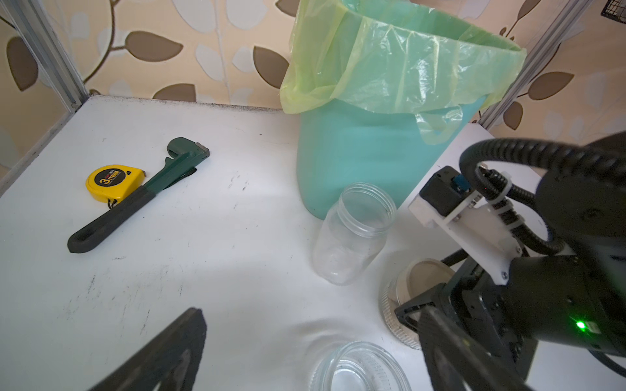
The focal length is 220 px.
<question>Depth reading at the spot at (x=103, y=200)? Measure in m. Use a full sentence.</question>
<answer>The estimated depth of the spot at (x=103, y=200) from the camera is 0.305 m.</answer>
<question>How much distance separates the camera from the spot at (x=100, y=149)? Measure in m. Use a full sentence.</question>
<answer>The spot at (x=100, y=149) is at a depth of 0.379 m.</answer>
<question>Let me know how far beyond the spot at (x=217, y=365) the spot at (x=105, y=195) sits along the viewing direction. Measure in m. Use a full sentence.</question>
<answer>Compared with the spot at (x=217, y=365), the spot at (x=105, y=195) is farther from the lens by 0.076 m.</answer>
<question>From the camera's point of view, which is nearer: the spot at (x=183, y=127) or the spot at (x=234, y=224)? Use a full sentence.</question>
<answer>Of the spot at (x=183, y=127) and the spot at (x=234, y=224), the shallower in depth is the spot at (x=234, y=224).</answer>
